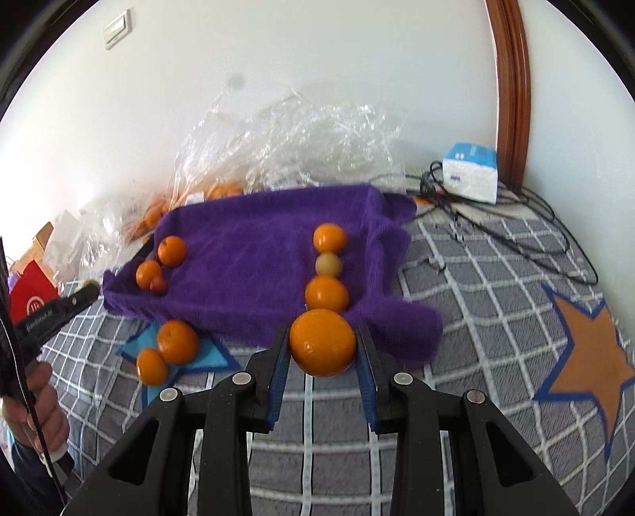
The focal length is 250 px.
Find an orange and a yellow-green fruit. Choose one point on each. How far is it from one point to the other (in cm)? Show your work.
Orange: pixel (320, 337), depth ~ 10.2 cm
Yellow-green fruit: pixel (327, 264), depth ~ 22.1 cm
Gap across the image ~ 3.5 cm
Depth gap = 22.1 - 10.2 = 11.9 cm
Straight-line distance = sqrt(gap across the image**2 + depth gap**2) = sqrt(3.5**2 + 11.9**2) = 12.4 cm
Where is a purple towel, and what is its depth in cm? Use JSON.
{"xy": [245, 273], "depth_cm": 25.5}
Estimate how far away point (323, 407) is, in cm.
14.8
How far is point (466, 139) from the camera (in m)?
0.39
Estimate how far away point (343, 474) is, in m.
0.11
